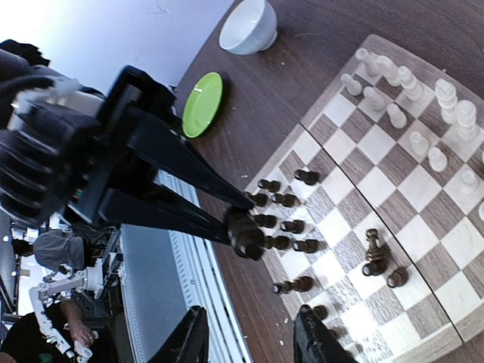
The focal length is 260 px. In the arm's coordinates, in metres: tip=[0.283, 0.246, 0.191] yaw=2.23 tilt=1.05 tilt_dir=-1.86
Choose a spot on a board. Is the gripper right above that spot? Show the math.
Board: at (376, 184)
Spot straight below the gripper: (377, 283)
Offset right in the picture ≈ 0.012 m
Offset up in the picture ≈ 0.088 m
Picture right, in the arm's axes = (cos(yaw), sin(yaw)) = (cos(2.23), sin(2.23)) = (-0.612, 0.790)
Picture up, in the arm's axes = (-sin(yaw), cos(yaw)) = (-0.790, -0.612)
Move = offset right * picture right + offset up * picture up = 0.012 * (-0.612, 0.790) + 0.088 * (-0.790, -0.612) = (-0.077, -0.044) m
New position = tip + move = (0.283, 0.246) + (-0.077, -0.044) = (0.206, 0.202) m
Length of the move = sqrt((-0.077)^2 + (-0.044)^2) = 0.089 m
Lined up (within 0.02 m)? 0.089 >= 0.02, so no
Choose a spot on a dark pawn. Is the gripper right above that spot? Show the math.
Dark pawn: at (310, 178)
Spot straight below the gripper: (377, 283)
Offset right in the picture ≈ -0.056 m
Offset up in the picture ≈ 0.113 m
Picture right, in the arm's axes = (cos(yaw), sin(yaw)) = (cos(2.23), sin(2.23)) = (-0.612, 0.790)
Picture up, in the arm's axes = (-sin(yaw), cos(yaw)) = (-0.790, -0.612)
Move = offset right * picture right + offset up * picture up = -0.056 * (-0.612, 0.790) + 0.113 * (-0.790, -0.612) = (-0.055, -0.113) m
New position = tip + move = (0.283, 0.246) + (-0.055, -0.113) = (0.228, 0.133) m
Length of the move = sqrt((-0.055)^2 + (-0.113)^2) = 0.126 m
Lined up (within 0.02 m)? 0.126 >= 0.02, so no
